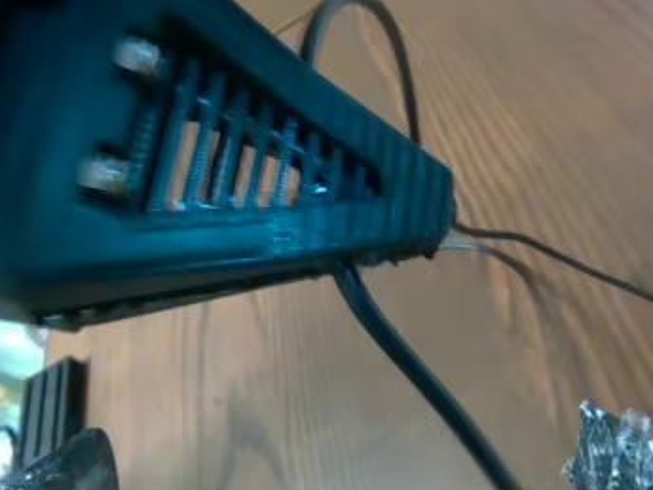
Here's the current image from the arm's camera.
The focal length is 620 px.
- Estimate the camera's range to the spot at pixel x=517, y=122. (in millimeters)
- 510 millimetres
- What's the distance to the spot at pixel x=213, y=217 from the camera position? (in millimeters)
- 102 millimetres
- I'm trying to figure out how much farther back the spot at pixel x=433, y=215 is than the spot at pixel x=14, y=130. Any idea? (in millimeters)
- 26 millimetres
- How far apart are the spot at pixel x=285, y=236 and the spot at pixel x=14, y=130 in real space, point to point? (in millimeters)
- 44 millimetres
